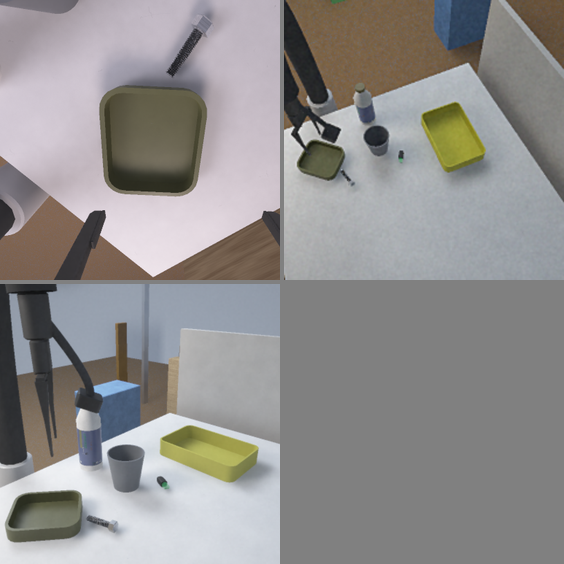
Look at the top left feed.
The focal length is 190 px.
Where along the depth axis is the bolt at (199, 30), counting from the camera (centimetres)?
It's roughly 18.1 cm from the lens.
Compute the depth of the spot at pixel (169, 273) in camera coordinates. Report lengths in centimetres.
Close to 159.0 cm.
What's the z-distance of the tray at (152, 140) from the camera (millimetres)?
I'd estimate 239 mm.
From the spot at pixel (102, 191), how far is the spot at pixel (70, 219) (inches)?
Straight line: 54.3 in.
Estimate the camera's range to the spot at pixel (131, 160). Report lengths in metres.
About 0.252 m.
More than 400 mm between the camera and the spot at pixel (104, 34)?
No.
